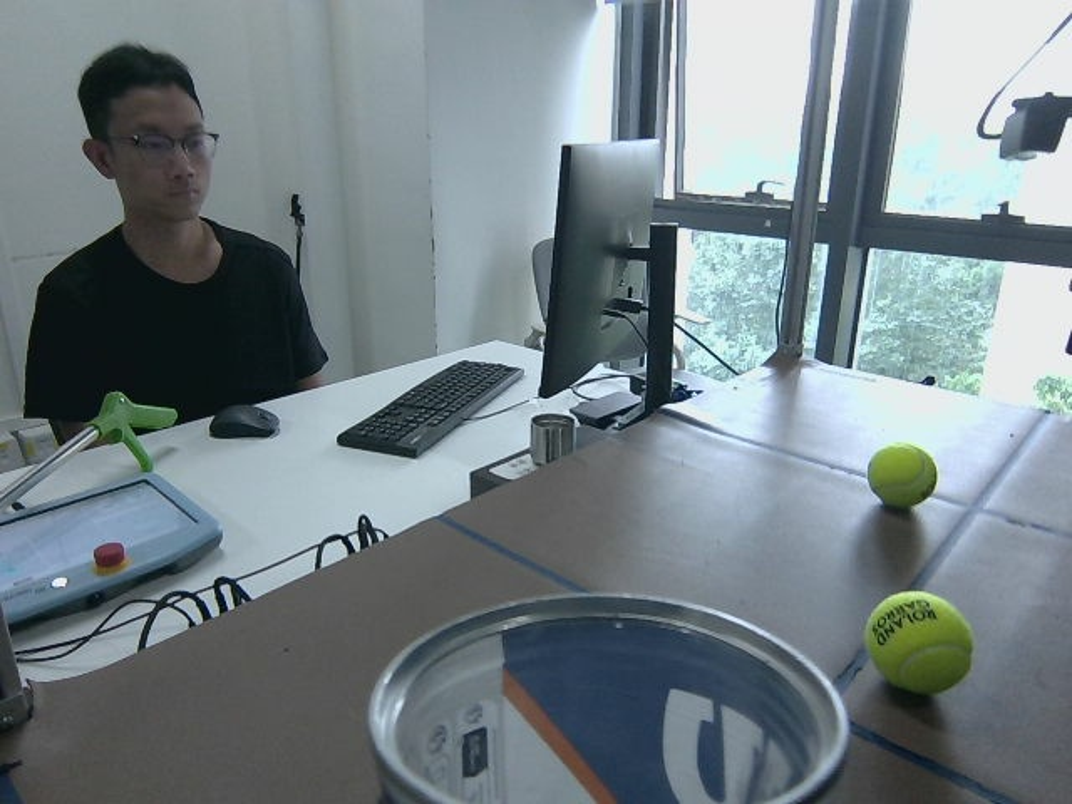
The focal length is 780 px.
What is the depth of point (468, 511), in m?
0.80
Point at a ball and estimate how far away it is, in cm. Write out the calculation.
Pixel: (917, 637)
Edges: (884, 677), (954, 607)
Apparent span = √((954 − 884)² + (677 − 607)²) = 99 px
Real span ≈ 6.7 cm
Depth = focal length × real span / apparent span = 780 × 6.7 / 99 = 52.8 cm
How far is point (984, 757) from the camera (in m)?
0.49
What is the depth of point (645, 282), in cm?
135.4
